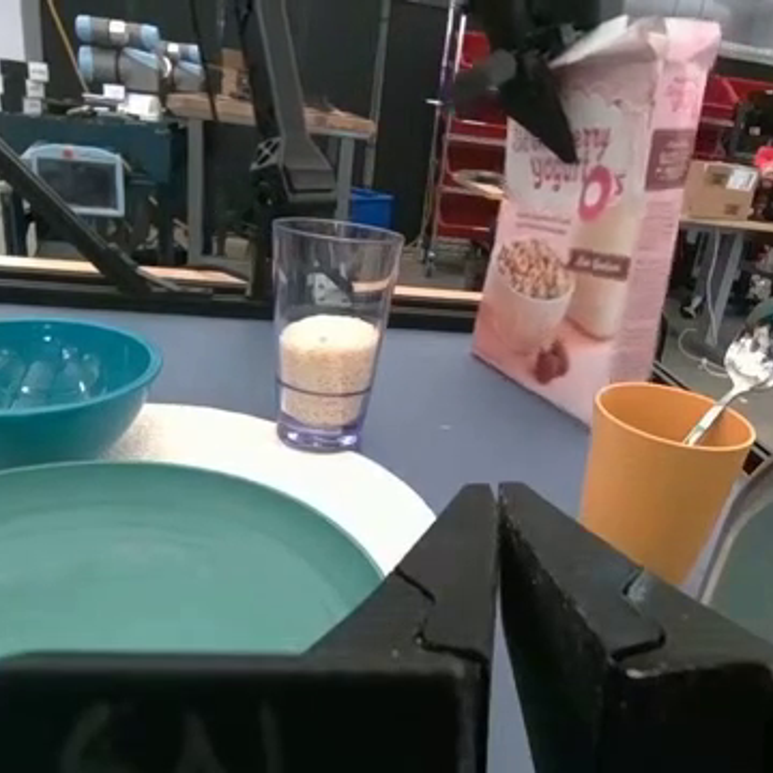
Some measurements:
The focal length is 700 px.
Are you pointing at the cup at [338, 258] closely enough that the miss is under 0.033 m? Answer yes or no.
no
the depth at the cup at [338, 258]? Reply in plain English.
About 0.418 m from the camera.
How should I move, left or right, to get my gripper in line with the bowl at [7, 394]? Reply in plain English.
Looks like left.
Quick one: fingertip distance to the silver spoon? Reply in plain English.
Around 0.298 m, I'd say.
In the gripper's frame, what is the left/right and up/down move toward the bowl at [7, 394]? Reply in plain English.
Move the gripper 0.275 m to the left and 0.100 m down.
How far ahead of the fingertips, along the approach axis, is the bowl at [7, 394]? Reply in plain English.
Close to 0.311 m.
